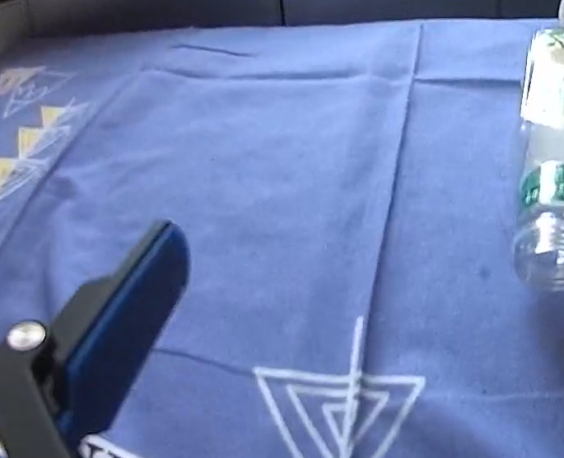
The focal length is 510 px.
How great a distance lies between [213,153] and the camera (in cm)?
37.1

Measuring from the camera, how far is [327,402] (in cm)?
23.3

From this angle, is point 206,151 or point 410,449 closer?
point 410,449

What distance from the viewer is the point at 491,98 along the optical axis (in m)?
0.360

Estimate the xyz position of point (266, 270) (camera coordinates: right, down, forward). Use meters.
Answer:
(-0.009, 0.024, 0.291)

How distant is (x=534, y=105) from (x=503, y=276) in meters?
0.101

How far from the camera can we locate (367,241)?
291 mm

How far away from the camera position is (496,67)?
38.6 centimetres

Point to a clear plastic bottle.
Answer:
[557,149]

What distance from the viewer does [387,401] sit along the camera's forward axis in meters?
0.226

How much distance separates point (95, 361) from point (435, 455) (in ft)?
0.563

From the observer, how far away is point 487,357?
0.229 m

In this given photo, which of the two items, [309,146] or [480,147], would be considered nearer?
[480,147]

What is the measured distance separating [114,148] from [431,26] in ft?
1.066

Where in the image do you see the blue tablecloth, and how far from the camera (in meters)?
(306, 165), 0.344 meters

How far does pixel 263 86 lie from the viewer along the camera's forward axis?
428 mm

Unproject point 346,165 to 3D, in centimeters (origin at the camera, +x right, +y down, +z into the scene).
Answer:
(4.3, -4.3, 33.8)

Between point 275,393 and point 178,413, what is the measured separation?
5.0 cm

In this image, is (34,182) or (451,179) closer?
(451,179)
